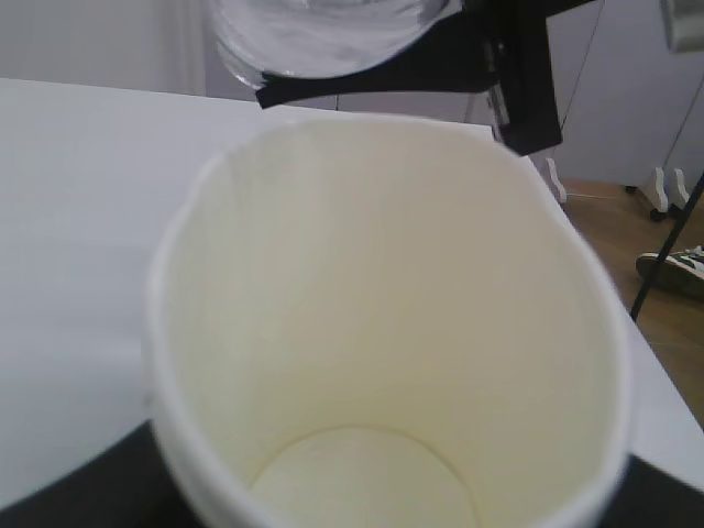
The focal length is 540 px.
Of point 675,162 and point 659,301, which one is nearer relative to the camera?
point 659,301

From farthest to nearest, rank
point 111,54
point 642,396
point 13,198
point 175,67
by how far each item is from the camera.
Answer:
point 175,67 > point 111,54 > point 13,198 > point 642,396

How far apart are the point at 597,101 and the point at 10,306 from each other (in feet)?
6.32

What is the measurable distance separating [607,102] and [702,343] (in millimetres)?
862

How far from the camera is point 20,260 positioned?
10.79 inches

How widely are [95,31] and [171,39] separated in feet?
1.08

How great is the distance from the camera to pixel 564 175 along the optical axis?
1.98m

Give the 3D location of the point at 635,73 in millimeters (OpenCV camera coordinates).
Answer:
(927, -567, 1789)

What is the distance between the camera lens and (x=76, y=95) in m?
0.46

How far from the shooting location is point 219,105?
1.571ft

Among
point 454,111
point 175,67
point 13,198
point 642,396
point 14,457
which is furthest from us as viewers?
point 454,111

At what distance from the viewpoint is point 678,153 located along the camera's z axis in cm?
197.5

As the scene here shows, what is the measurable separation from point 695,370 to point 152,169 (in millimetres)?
1367

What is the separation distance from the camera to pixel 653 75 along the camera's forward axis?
179.9cm

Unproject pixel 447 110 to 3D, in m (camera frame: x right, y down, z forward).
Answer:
(0.301, -0.430, 1.719)

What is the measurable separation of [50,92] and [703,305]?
1.62 metres

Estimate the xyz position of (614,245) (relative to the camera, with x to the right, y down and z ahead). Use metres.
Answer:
(0.842, -0.001, 1.751)

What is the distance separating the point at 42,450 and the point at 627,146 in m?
2.10

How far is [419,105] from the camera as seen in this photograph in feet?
5.60

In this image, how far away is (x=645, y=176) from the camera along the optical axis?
202.1 centimetres

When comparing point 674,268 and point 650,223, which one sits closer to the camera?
point 674,268

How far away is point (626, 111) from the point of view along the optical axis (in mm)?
1860

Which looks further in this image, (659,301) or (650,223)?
(650,223)
